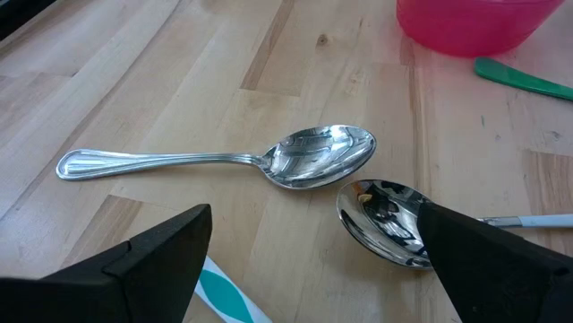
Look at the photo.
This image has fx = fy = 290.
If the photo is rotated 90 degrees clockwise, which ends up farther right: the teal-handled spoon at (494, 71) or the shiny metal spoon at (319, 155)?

the teal-handled spoon

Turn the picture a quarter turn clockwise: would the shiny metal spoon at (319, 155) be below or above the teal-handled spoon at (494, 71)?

above

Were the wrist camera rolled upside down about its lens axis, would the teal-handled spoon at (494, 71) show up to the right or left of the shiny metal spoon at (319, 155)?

left

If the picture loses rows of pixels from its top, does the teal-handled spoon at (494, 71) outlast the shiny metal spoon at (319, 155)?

no

